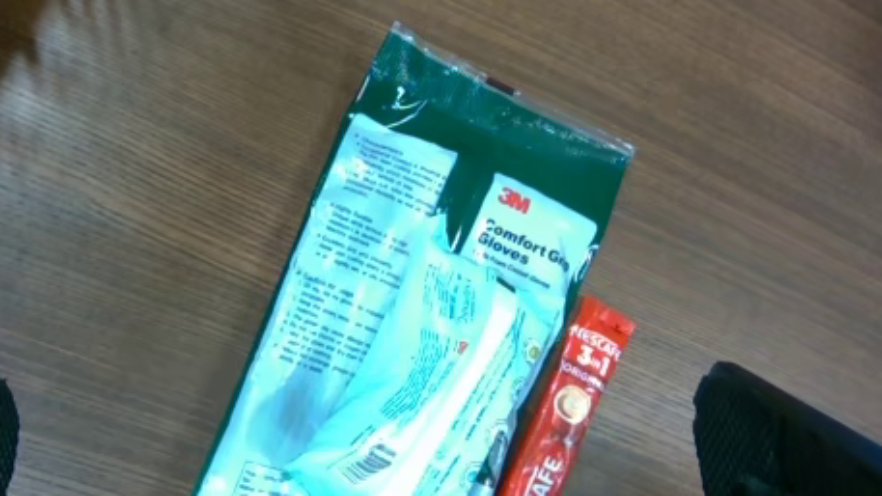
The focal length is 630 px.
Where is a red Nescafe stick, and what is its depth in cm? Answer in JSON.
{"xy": [597, 336], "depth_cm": 30.2}
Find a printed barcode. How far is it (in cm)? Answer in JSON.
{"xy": [379, 458], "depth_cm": 24.0}
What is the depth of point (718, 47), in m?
0.350
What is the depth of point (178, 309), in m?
0.276
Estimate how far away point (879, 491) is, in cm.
6.3
